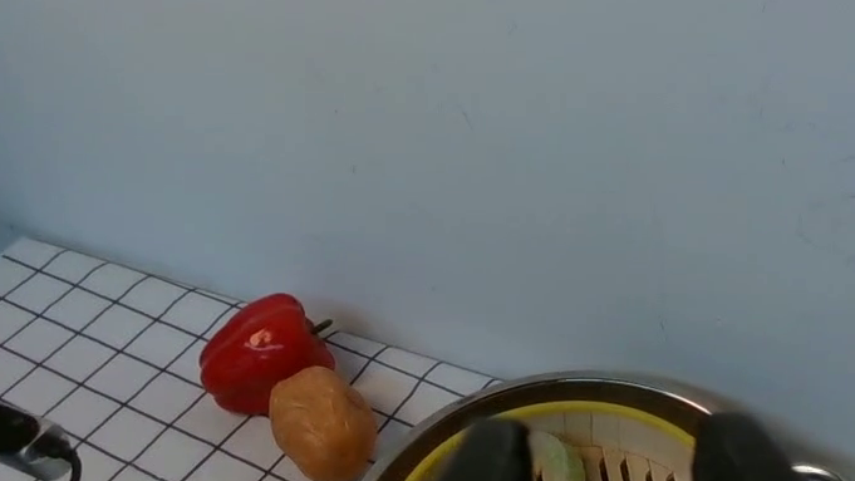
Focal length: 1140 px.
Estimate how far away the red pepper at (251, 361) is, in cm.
79.4
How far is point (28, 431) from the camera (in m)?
0.65
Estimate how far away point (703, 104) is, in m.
0.63
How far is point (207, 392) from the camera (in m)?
0.83
